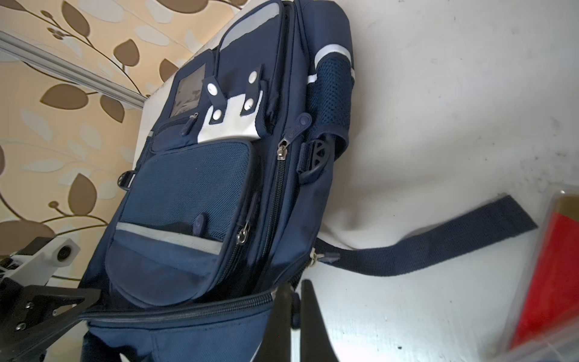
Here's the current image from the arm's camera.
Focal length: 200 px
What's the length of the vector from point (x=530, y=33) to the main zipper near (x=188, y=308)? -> 32.5 cm
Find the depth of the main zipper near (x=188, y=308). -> 15.2 cm
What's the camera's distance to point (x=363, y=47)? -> 23.4 cm
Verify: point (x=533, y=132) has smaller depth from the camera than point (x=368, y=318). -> yes
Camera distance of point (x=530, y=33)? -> 15.5 cm
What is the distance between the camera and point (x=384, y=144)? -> 19.9 cm
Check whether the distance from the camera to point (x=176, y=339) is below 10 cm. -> no
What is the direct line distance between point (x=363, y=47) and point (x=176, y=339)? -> 32.3 cm
